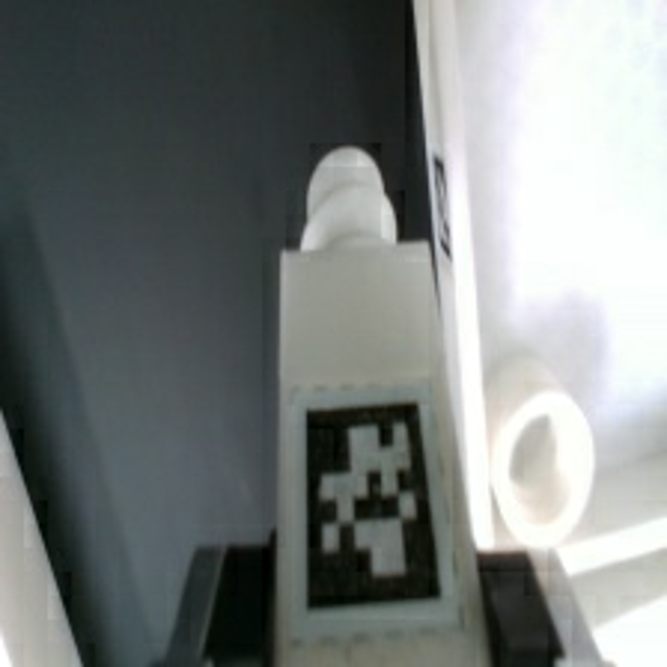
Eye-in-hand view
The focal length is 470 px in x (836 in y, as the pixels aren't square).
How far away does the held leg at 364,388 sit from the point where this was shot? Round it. That's 0.08 m.
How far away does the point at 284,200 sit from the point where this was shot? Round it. That's 0.18 m.
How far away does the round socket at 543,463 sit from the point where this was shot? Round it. That's 0.19 m.
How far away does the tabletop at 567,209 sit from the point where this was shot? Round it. That's 0.18 m.
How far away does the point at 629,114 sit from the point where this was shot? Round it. That's 0.17 m.
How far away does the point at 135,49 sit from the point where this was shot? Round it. That's 0.17 m.
